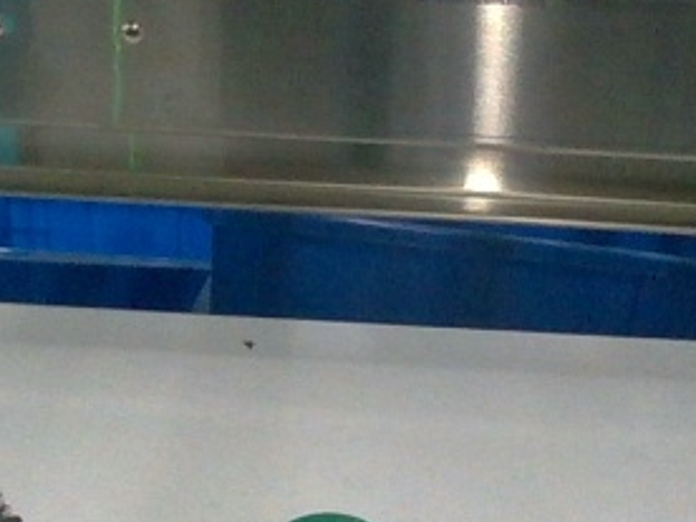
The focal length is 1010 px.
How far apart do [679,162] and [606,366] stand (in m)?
0.108

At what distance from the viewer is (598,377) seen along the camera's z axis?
46.3 centimetres

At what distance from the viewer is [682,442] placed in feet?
1.392

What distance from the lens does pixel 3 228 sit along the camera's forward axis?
4.620 ft

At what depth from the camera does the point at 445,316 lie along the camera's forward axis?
0.769 metres

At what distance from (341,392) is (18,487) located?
0.141 m

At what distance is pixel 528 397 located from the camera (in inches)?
17.59

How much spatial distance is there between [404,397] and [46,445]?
0.153 m

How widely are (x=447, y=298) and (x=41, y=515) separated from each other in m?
0.441

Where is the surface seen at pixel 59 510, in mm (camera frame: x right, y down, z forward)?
(-108, 94, 374)

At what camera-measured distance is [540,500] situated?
1.274ft

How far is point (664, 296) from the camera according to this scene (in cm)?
76.5

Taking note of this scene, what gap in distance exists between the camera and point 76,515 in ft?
1.218

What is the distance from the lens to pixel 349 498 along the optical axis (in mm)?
385

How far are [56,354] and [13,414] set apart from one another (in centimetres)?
4.6

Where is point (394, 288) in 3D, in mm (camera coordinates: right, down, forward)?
(35, 22, 761)

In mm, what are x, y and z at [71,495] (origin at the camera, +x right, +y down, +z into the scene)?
(-105, 90, 381)
